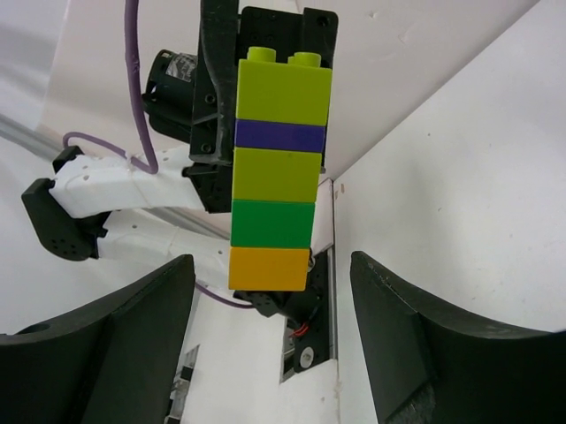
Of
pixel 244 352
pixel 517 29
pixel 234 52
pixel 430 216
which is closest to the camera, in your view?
pixel 234 52

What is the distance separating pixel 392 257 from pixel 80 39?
1.933 ft

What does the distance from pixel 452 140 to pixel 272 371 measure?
1.488 ft

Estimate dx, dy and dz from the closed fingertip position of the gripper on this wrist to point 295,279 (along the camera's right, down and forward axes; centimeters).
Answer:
(0.9, 0.6, -1.3)

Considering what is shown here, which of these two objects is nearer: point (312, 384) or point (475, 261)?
point (475, 261)

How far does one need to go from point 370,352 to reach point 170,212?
71.3 cm

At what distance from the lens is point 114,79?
59.8 centimetres

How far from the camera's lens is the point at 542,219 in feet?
1.076

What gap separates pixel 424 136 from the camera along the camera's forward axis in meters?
0.551

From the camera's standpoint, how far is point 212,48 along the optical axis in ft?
0.641

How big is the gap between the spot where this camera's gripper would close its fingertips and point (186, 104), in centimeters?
19.4

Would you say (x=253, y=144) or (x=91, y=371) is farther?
(x=253, y=144)

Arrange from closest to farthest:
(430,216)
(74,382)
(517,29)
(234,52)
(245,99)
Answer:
1. (74,382)
2. (245,99)
3. (234,52)
4. (430,216)
5. (517,29)

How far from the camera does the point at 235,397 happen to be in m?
0.633

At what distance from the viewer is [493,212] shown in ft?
1.237

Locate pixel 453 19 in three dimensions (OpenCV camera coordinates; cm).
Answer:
(25.1, -29.0, 51.5)

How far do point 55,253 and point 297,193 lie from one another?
1.478 ft

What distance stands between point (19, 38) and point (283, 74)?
695 mm

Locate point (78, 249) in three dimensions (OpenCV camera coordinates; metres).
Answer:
(-0.265, 0.045, 0.446)

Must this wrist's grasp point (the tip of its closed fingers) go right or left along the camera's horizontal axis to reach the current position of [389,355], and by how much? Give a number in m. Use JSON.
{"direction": "right", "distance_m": 0.033}

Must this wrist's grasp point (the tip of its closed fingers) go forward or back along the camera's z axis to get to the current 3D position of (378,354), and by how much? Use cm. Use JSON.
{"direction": "back", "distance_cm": 4.5}

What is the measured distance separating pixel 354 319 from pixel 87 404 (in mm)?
442

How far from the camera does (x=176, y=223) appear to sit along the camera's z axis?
77.8cm

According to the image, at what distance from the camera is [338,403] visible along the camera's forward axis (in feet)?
1.392

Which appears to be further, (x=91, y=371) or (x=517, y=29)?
(x=517, y=29)

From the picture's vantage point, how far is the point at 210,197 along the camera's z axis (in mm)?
357

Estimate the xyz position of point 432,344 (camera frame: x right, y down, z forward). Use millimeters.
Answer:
(28, 25, 66)
